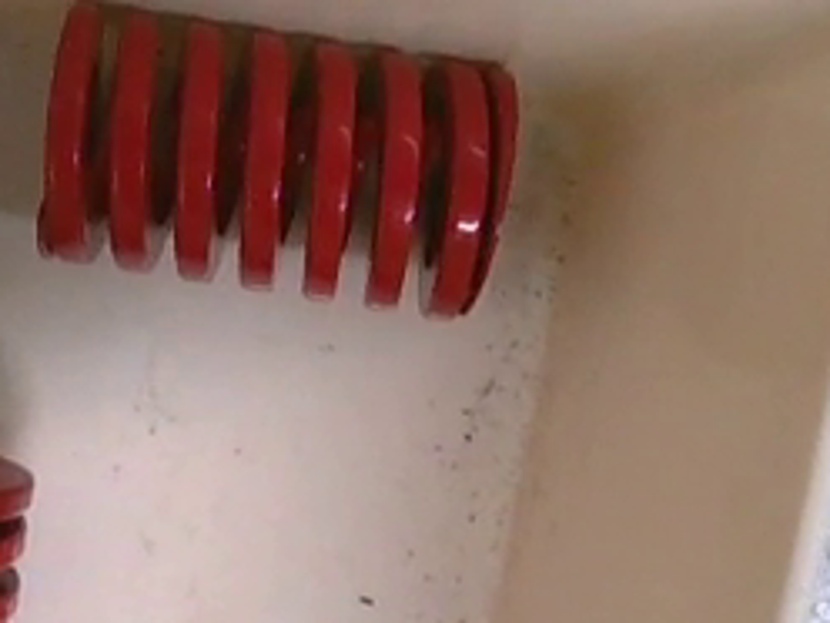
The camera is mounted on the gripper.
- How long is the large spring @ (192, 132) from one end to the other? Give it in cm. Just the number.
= 5.1
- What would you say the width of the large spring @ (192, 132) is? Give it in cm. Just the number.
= 2.8
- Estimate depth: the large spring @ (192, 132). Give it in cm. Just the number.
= 14.1
